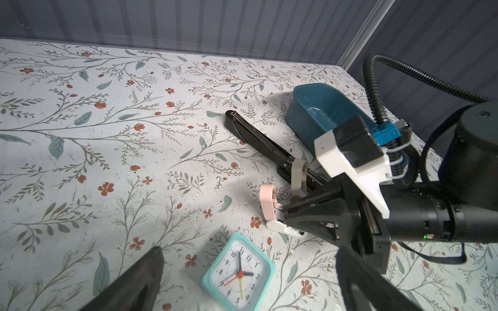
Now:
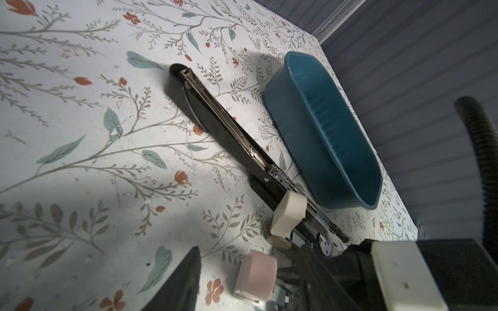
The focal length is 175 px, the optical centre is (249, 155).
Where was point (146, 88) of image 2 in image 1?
[215, 126]
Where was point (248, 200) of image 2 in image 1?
[276, 180]
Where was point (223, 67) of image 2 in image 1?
[256, 107]
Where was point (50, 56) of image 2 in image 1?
[180, 120]
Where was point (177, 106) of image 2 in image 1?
[230, 131]
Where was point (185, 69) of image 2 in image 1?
[233, 112]
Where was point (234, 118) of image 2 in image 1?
[264, 134]
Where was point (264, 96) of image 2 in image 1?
[286, 118]
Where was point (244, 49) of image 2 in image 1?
[270, 93]
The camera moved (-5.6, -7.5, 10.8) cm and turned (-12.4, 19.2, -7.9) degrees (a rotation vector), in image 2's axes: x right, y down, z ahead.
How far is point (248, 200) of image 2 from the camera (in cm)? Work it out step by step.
Match in image 1: (276, 180)
Lens distortion: small
Corrected for the turn = (276, 180) rotated by (12.4, -19.2, 7.9) degrees = (216, 141)
Parallax in y = 141 - 200 = -59 px
Pixels from centre = 141 - 155 = -14 px
Depth = (focal length * move down - pixels from centre * move ahead) / parallax = (175 * (-7.5) - (-14) * 10.8) / (-59) = (-1312.5 - (-151.2)) / (-59) = -1161.3 / (-59) = 19.7 cm
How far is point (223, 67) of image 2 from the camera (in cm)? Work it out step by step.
Match in image 1: (256, 107)
Lens distortion: small, but non-square pixels can throw off triangulation
Depth by eye ~ 25.6 cm
